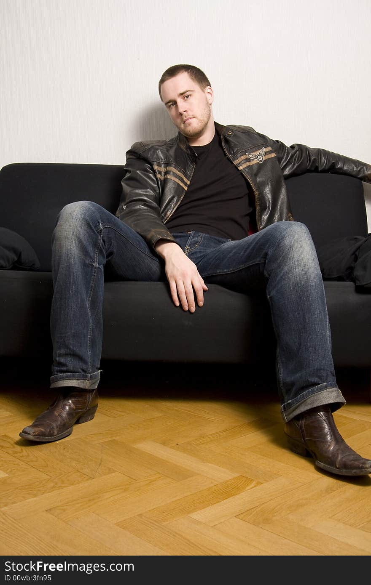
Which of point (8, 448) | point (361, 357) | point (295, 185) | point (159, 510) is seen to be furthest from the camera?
point (295, 185)

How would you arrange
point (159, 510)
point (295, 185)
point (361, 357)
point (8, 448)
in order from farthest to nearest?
1. point (295, 185)
2. point (361, 357)
3. point (8, 448)
4. point (159, 510)

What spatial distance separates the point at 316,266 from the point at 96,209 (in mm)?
576

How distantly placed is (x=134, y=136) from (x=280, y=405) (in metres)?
1.40

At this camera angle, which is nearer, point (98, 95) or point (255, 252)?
point (255, 252)

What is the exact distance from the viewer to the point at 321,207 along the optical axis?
217 cm

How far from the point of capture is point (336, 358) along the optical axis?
1567mm

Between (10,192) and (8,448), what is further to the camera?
(10,192)

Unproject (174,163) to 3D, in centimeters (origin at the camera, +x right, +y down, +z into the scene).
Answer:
(-4, -45, 197)

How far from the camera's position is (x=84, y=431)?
1427mm

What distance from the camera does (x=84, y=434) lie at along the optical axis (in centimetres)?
140

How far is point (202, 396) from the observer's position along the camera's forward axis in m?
1.81

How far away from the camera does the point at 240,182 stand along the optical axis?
6.50 ft

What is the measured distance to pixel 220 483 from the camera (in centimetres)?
112

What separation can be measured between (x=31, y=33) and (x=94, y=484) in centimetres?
217

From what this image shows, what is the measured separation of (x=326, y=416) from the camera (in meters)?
1.22

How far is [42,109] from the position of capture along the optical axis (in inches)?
101

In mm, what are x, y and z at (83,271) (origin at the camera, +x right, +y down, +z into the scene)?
(-254, -52, 1406)

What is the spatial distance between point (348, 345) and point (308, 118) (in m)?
1.23

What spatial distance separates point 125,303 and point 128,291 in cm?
4

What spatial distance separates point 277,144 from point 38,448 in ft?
4.69

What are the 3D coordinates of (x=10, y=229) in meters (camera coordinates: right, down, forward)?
(-0.68, -0.25, 2.20)

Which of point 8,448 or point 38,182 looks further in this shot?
point 38,182
